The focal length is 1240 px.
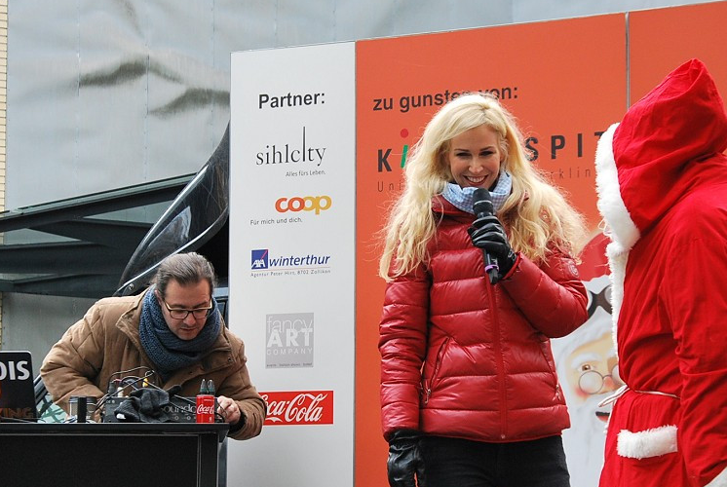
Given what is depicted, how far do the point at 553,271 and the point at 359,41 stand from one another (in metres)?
2.18

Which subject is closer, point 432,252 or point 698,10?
point 432,252

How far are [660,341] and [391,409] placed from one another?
106cm

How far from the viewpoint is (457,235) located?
3916 mm

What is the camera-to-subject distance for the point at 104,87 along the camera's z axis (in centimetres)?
1428

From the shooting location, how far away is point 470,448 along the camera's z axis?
374cm

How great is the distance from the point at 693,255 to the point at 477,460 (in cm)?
118

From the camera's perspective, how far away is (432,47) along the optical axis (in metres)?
5.60

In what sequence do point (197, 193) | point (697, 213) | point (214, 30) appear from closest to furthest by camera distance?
point (697, 213) < point (197, 193) < point (214, 30)

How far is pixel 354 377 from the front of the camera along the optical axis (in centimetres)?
558

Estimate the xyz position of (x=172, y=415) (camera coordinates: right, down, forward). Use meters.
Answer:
(-0.68, 0.61, 4.40)

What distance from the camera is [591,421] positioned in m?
5.15

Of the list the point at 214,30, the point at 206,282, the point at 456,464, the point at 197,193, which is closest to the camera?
the point at 456,464

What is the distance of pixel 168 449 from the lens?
4.15 metres

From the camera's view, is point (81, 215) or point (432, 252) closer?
point (432, 252)

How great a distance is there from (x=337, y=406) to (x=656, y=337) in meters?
2.77

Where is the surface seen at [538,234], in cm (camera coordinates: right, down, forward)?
(56, -3, 396)

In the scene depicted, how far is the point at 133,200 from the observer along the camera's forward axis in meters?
12.6

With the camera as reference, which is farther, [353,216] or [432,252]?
[353,216]

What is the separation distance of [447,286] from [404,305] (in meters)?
0.15

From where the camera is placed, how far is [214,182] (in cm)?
666

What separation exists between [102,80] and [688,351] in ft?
40.1

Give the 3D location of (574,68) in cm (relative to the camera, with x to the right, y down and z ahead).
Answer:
(91, -75, 533)
